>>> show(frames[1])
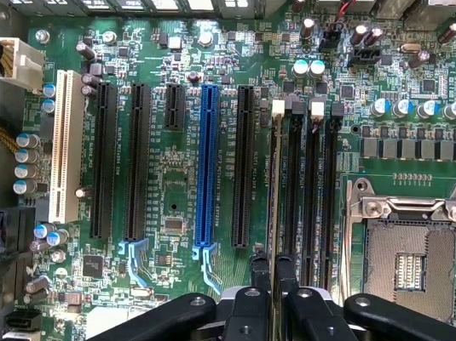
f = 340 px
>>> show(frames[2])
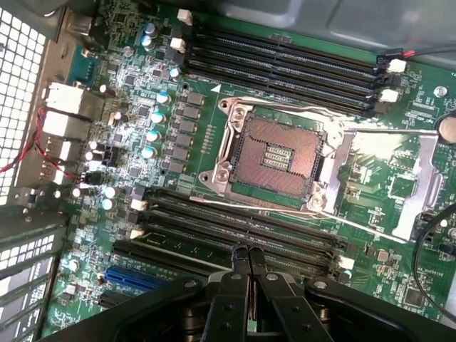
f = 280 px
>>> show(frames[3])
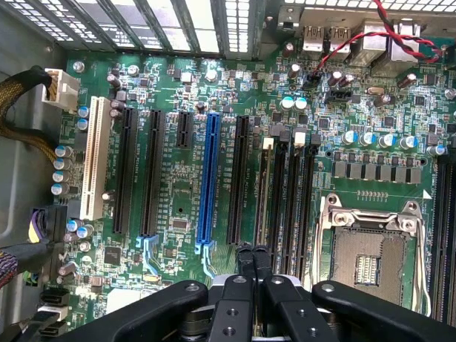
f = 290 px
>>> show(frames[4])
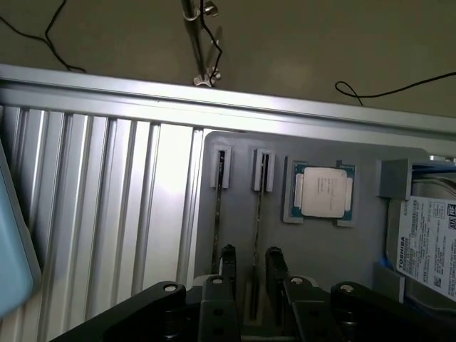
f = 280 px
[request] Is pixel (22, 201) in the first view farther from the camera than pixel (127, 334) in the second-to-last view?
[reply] yes
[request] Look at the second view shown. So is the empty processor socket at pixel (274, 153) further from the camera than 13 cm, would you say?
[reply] yes
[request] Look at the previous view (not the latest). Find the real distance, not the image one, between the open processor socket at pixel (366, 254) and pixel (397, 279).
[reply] 2.8 cm
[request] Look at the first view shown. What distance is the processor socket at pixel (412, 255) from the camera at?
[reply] 18.1 cm
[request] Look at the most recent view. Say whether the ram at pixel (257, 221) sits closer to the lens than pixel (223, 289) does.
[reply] no
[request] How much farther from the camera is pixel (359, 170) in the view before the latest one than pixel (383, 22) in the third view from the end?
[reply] 3.3 cm
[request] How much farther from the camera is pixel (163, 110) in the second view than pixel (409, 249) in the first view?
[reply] 3.0 cm
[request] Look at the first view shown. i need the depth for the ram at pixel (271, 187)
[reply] 19.0 cm
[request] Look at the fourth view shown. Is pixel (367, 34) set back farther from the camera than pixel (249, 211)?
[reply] yes
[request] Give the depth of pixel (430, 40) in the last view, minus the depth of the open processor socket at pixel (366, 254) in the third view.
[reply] 95.6 cm
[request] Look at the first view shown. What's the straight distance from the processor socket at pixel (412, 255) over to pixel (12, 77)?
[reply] 23.9 cm
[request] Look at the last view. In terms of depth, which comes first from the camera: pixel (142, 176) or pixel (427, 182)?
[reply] pixel (427, 182)
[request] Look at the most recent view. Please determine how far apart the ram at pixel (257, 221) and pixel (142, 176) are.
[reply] 11.2 cm
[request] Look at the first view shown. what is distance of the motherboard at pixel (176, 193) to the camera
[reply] 19.8 cm
